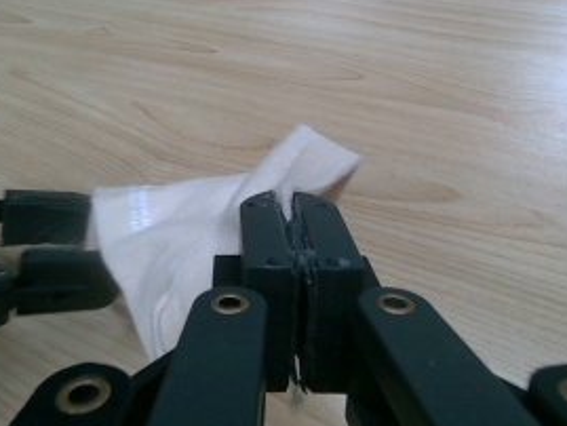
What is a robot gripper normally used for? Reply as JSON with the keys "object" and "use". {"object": "robot gripper", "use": "grasping and moving things"}
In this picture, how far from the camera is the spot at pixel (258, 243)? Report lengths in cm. 8.4 centimeters
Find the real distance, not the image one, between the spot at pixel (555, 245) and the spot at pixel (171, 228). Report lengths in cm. 15.0 centimeters
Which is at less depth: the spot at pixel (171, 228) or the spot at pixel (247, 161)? the spot at pixel (171, 228)
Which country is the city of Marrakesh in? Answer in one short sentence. Marrakesh is in Morocco.
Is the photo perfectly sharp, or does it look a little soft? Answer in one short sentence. The photo looks a little soft and grainy.
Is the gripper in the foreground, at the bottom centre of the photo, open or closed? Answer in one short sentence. It is closed, with its two jaws pressed together.
